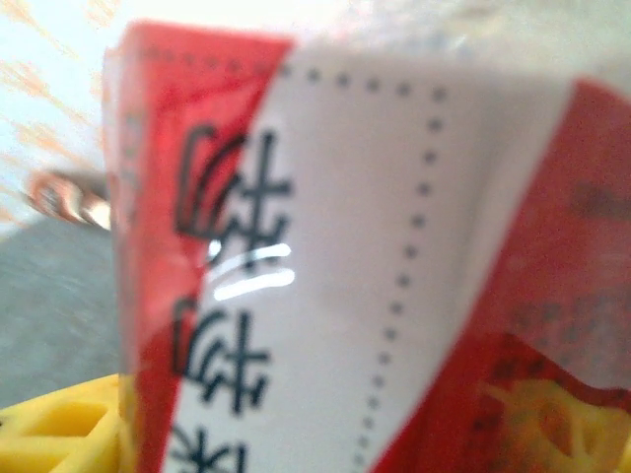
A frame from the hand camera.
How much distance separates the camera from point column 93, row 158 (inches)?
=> 21.9 inches
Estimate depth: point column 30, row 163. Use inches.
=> 21.6 inches
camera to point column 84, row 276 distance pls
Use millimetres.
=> 510 millimetres
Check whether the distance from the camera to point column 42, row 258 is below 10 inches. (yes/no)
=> no
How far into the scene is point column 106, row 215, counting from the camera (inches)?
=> 19.3 inches
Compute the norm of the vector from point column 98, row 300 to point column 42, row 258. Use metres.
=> 0.175 metres
